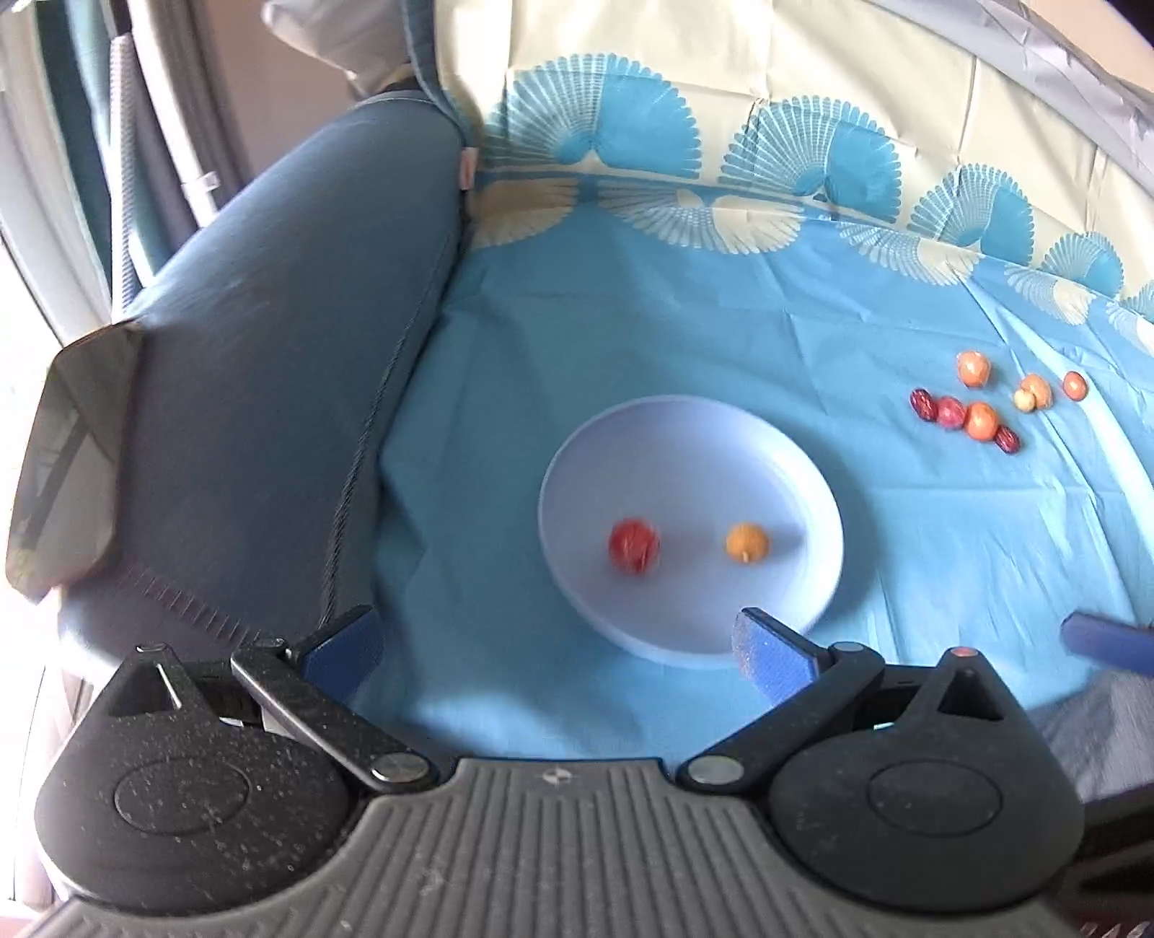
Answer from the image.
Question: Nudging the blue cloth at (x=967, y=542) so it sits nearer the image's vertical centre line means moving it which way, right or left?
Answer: left

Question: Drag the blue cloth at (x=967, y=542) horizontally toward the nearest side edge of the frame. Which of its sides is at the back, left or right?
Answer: left

